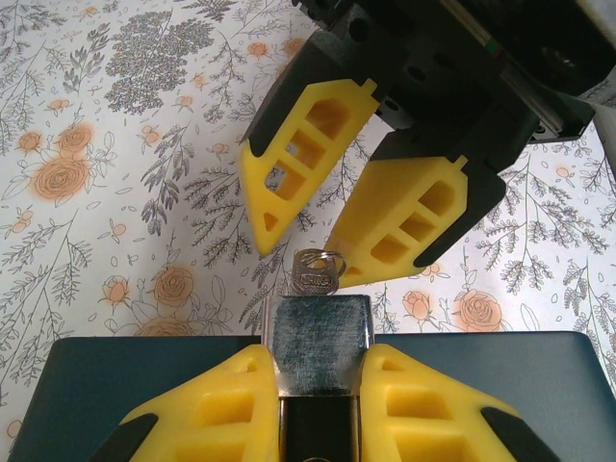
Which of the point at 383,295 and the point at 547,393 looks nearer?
the point at 547,393

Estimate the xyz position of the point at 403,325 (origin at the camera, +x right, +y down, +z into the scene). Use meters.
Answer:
(0.058, 0.059, 0.234)

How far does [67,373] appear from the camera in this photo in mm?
106

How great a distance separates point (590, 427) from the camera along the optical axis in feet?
0.303

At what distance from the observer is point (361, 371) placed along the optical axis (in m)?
0.078

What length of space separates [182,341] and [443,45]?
0.369 ft

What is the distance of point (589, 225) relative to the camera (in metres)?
0.263

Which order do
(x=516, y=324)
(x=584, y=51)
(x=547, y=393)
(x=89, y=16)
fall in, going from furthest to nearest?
(x=89, y=16) > (x=516, y=324) > (x=547, y=393) > (x=584, y=51)

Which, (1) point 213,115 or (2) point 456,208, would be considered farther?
(1) point 213,115

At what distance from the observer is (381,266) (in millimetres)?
131

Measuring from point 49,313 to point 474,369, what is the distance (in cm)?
26.0

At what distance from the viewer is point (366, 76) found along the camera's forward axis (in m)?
0.107

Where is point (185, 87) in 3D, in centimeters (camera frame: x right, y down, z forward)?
(-11.7, -13.4, 34.6)

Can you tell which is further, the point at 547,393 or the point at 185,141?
the point at 185,141

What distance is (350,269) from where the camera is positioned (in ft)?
0.428

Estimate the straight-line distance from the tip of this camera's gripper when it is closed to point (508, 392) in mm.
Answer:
51

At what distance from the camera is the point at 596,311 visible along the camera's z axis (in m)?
0.234

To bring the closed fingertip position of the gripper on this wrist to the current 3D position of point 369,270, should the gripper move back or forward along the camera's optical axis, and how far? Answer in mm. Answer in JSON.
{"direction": "forward", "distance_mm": 37}

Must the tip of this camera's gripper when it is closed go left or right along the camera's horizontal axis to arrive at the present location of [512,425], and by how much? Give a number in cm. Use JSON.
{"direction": "right", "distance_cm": 3.0}

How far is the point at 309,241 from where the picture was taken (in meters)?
0.265

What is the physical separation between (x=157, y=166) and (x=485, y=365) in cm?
27.8

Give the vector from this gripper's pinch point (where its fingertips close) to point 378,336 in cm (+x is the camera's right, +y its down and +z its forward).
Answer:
(1.8, -0.4, 1.5)

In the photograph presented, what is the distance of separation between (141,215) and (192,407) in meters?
0.242

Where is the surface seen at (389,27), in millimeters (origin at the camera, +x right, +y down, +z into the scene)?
(23, -59, 108)

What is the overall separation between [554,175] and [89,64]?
43.2 cm

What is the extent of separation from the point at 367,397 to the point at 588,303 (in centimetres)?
23.8

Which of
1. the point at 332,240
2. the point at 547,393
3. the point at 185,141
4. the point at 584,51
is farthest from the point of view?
the point at 185,141
